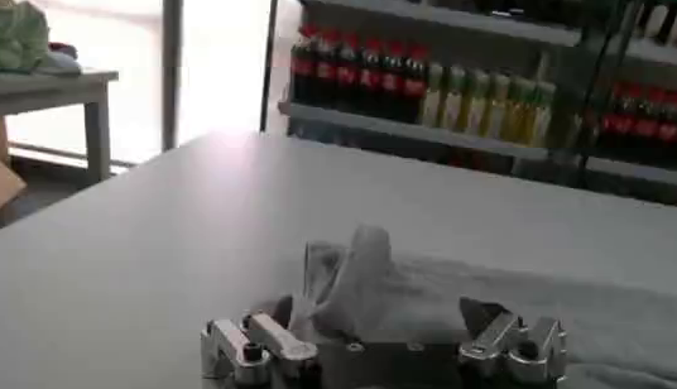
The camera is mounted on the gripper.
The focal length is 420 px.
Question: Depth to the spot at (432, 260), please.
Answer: Its depth is about 32.5 centimetres.

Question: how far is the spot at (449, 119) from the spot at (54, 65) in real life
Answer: Around 105.1 centimetres, point to point.

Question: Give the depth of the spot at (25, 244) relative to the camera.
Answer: It's about 27.2 centimetres away.

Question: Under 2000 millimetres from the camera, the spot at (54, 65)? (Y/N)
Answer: Y.

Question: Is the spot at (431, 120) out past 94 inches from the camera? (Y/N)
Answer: N.

